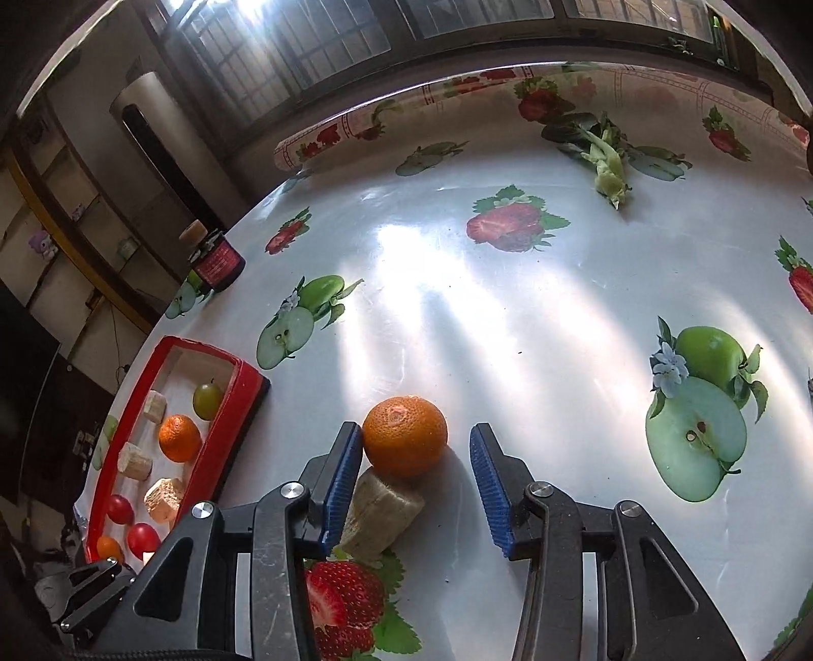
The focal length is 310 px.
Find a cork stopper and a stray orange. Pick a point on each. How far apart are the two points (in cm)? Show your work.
Cork stopper: pixel (196, 233), depth: about 27.8 cm
Stray orange: pixel (405, 430), depth: about 11.3 cm
Difference across the image: about 29.8 cm
Depth difference = 27.8 - 11.3 = 16.5 cm
Distance = sqrt(difference across the image^2 + depth difference^2) = sqrt(29.8^2 + 16.5^2) = 34.1 cm
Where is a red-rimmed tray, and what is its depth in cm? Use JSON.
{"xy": [179, 365], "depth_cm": 27.3}
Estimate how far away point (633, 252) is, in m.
0.153
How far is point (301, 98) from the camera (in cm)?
112.6
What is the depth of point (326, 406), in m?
0.172
